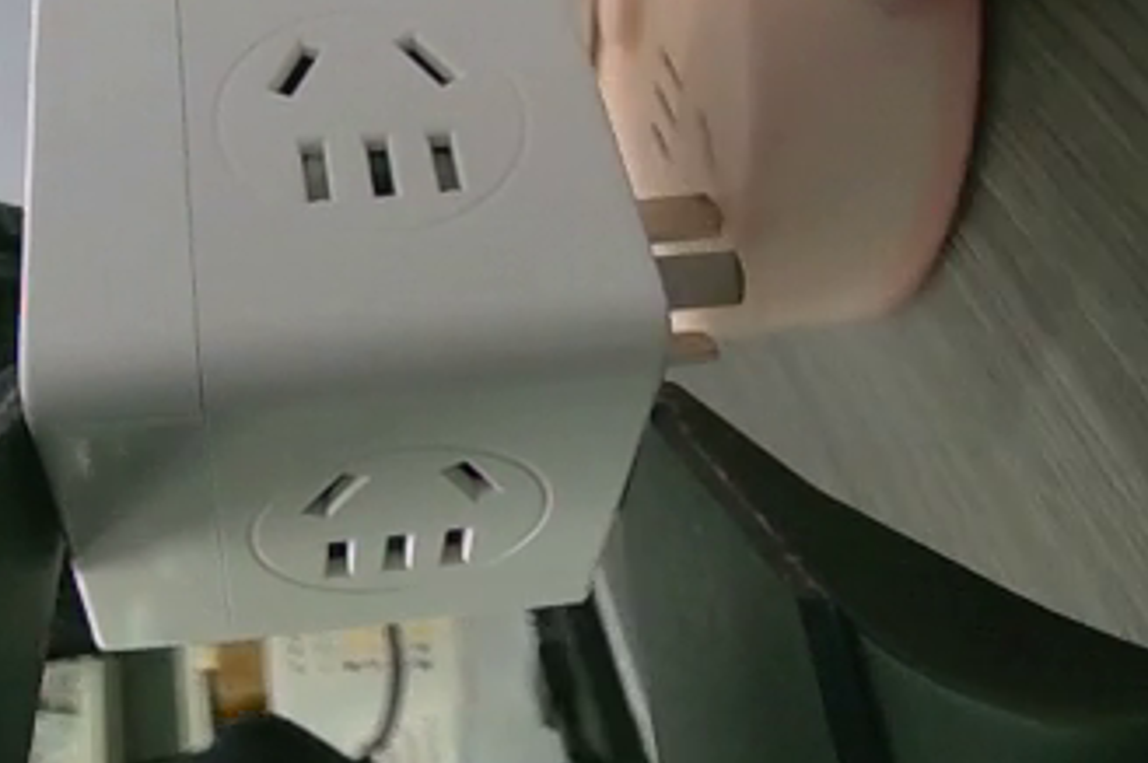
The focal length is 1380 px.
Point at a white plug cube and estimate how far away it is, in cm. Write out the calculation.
Location: (344, 302)
Opposite edges: (26, 316), (653, 260)
Size in pixels = sqrt((653 - 26)^2 + (316 - 260)^2) = 629 px
True size ≈ 5.5 cm
Distance = focal length * true size / size in pixels = 1380 * 5.5 / 629 = 12.1 cm
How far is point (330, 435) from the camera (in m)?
0.12
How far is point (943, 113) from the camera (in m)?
0.15
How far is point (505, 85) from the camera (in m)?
0.14
